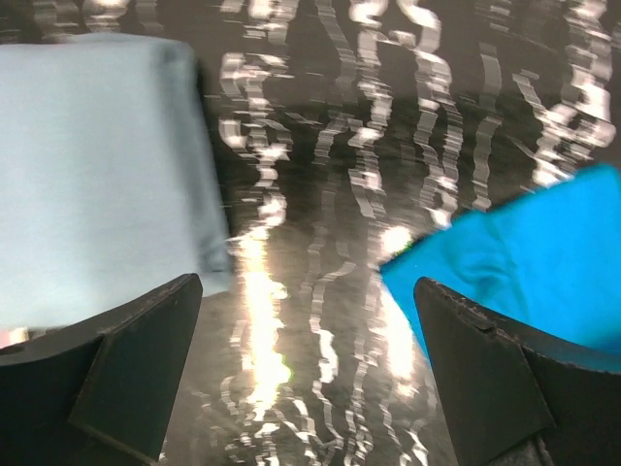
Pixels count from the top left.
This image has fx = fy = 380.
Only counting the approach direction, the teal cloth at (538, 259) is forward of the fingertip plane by 0.119 meters.
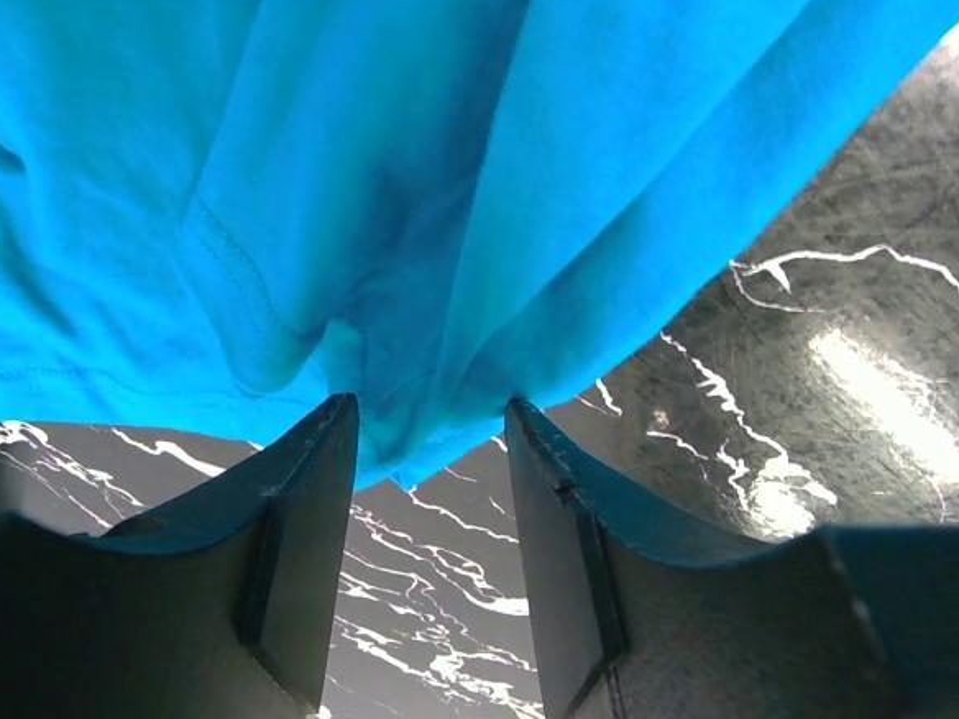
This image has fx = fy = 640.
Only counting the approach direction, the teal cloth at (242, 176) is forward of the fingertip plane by 0.026 meters.
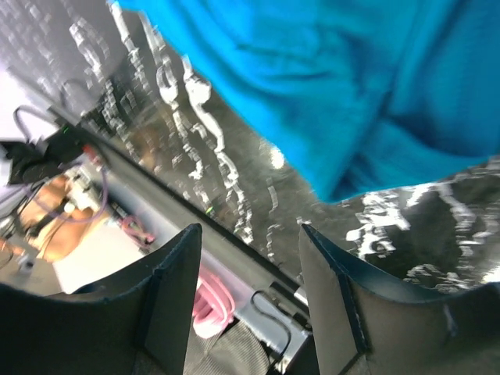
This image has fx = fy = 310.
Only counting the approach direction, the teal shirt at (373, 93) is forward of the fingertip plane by 0.015 meters.
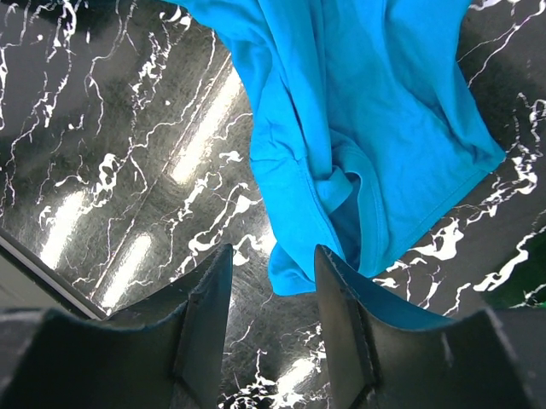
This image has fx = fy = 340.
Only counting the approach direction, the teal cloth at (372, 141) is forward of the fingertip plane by 0.140 meters.
